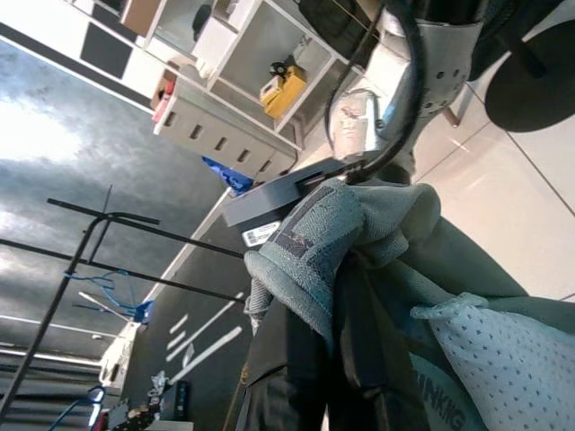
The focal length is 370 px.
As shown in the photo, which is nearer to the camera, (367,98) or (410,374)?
(410,374)

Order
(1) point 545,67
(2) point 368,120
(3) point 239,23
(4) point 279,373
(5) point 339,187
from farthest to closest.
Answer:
(3) point 239,23 > (1) point 545,67 > (2) point 368,120 > (5) point 339,187 > (4) point 279,373

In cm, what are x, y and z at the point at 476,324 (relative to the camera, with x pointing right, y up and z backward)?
(5.1, -3.1, -9.9)

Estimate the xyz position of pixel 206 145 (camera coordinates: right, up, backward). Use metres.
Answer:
(-0.440, 0.353, -1.864)

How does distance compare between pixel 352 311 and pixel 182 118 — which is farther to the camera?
pixel 182 118

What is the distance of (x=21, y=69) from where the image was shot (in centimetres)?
177.1

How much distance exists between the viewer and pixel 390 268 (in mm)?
114

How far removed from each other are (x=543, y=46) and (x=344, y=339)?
1.268 meters

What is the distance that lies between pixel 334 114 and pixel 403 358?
0.833 ft

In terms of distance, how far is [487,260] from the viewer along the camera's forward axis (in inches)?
5.58

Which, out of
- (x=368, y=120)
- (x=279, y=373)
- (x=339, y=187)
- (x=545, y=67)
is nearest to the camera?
(x=279, y=373)

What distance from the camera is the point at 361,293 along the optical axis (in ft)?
0.241

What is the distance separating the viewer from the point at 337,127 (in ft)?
0.955

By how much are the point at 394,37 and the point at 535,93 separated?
0.942 m

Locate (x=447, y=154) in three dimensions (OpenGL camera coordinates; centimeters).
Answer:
(49.7, 18.8, -114.4)

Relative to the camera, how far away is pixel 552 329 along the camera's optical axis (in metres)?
0.128

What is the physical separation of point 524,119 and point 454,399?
109.8 centimetres

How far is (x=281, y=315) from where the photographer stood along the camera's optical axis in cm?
6.9

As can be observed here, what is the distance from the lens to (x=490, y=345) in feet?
0.316

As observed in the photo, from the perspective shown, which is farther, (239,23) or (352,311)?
(239,23)

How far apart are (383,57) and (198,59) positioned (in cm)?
184.2

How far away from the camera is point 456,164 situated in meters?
1.102

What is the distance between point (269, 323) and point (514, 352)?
72mm
